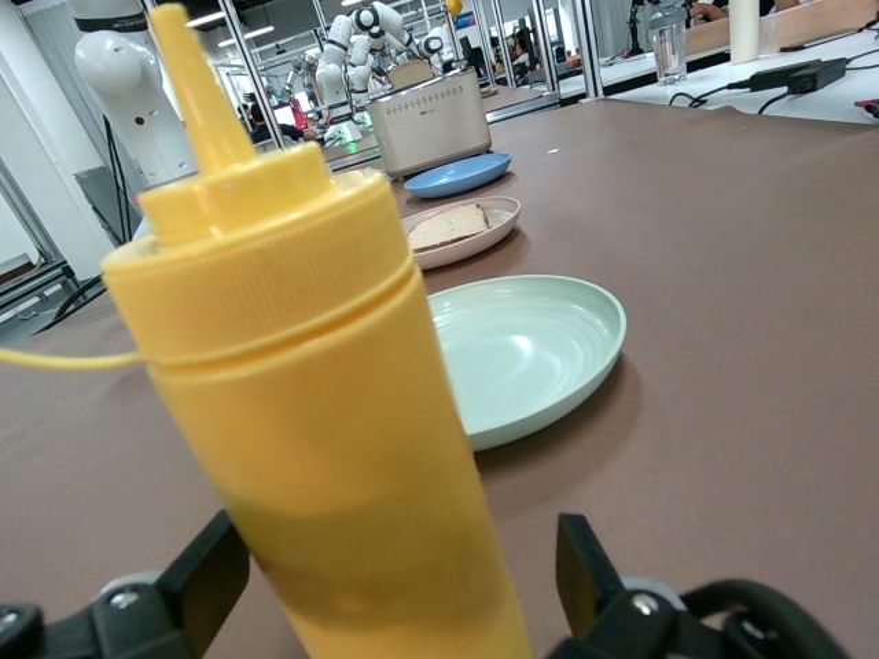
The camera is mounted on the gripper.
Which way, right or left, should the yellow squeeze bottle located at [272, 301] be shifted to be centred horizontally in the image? right
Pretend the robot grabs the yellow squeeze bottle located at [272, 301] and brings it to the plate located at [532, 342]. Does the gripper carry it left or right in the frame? right
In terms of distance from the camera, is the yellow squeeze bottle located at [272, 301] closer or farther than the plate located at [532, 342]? closer
